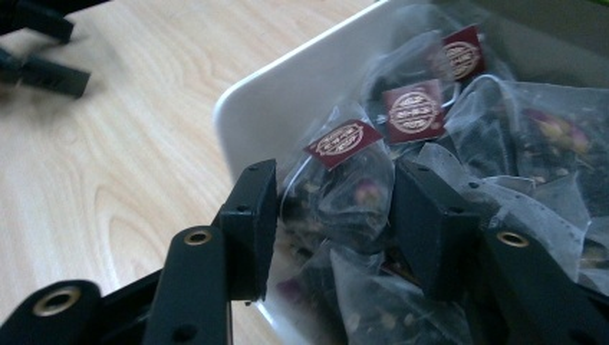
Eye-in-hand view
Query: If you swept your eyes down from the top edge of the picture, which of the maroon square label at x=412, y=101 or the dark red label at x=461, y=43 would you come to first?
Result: the dark red label
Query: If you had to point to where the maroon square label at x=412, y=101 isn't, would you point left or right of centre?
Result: left
